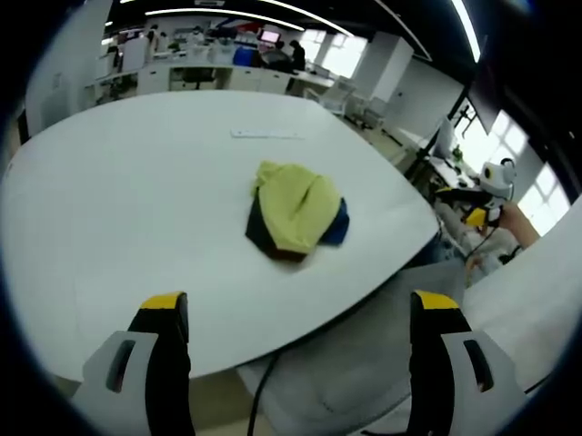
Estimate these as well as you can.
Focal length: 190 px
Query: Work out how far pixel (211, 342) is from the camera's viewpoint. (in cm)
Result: 21 cm.
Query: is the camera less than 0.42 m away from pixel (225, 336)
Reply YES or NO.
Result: YES.
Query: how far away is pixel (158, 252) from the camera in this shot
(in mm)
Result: 263 mm.
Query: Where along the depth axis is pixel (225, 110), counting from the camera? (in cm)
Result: 70 cm.
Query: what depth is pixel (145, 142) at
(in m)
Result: 0.42 m.
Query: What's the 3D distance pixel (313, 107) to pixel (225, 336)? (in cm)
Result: 127 cm.
